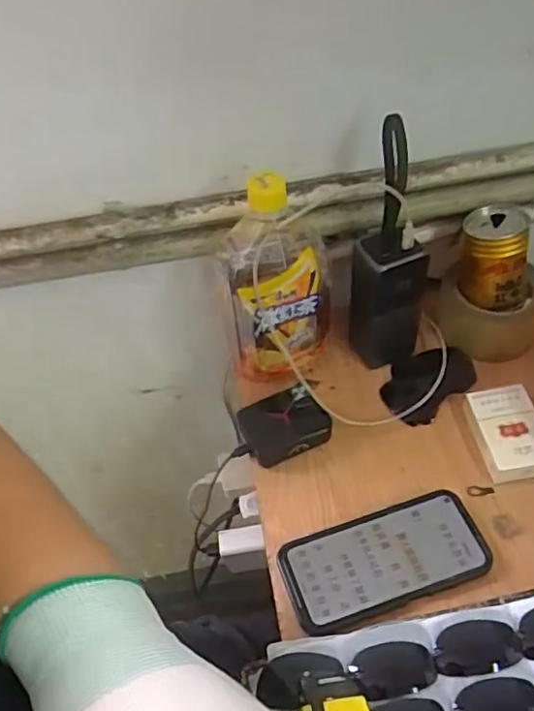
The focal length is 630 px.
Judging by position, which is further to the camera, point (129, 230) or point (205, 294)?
point (205, 294)

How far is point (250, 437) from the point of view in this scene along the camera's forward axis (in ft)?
1.909

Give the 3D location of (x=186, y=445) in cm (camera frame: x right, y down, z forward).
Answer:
(-11.3, 12.9, 87.8)

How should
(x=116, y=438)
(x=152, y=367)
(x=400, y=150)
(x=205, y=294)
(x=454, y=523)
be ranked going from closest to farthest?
(x=454, y=523)
(x=400, y=150)
(x=205, y=294)
(x=152, y=367)
(x=116, y=438)

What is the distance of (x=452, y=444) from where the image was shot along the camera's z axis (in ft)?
1.872

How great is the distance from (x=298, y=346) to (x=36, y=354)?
0.309 metres

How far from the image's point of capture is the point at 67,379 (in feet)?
2.501

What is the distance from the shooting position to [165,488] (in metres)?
0.929

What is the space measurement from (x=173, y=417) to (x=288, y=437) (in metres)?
0.300

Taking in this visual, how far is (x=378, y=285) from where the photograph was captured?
584 mm

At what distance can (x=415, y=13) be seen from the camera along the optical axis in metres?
0.491

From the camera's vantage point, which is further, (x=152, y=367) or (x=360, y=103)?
(x=152, y=367)

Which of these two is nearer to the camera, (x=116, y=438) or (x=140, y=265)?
(x=140, y=265)

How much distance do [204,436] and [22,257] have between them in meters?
0.366

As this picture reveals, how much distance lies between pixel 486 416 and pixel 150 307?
1.159ft

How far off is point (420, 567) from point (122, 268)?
14.99 inches

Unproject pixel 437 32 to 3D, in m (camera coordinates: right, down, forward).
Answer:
(0.127, -0.233, 0.502)

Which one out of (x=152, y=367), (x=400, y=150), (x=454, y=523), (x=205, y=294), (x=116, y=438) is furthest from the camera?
(x=116, y=438)

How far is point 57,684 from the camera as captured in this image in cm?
21.0

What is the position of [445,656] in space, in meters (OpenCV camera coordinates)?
(0.119, 0.200, 0.387)

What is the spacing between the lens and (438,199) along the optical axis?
2.055ft

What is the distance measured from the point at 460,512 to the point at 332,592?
5.24 inches

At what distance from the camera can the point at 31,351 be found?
2.343 ft
